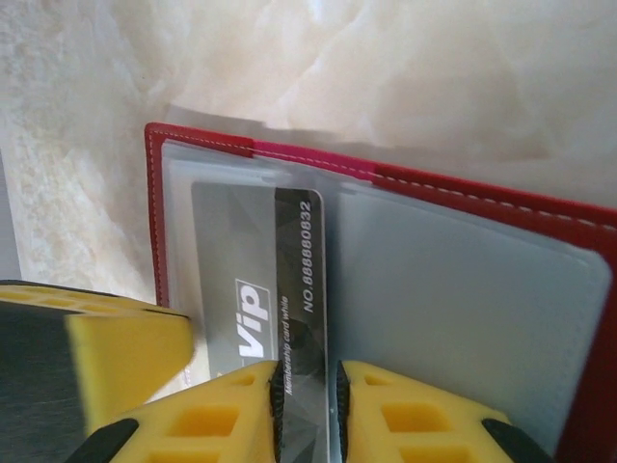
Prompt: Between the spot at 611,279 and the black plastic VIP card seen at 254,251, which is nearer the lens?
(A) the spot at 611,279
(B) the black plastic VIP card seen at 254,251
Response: A

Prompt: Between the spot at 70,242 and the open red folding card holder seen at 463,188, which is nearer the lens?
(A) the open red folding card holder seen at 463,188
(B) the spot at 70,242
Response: A

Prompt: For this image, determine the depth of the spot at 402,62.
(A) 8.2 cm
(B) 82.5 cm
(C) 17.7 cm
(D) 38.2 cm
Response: A

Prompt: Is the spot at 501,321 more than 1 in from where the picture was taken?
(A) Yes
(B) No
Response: A

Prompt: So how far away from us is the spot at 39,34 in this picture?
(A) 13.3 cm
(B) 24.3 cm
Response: B

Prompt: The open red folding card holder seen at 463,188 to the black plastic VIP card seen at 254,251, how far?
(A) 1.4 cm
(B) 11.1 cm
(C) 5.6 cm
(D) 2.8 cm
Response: C

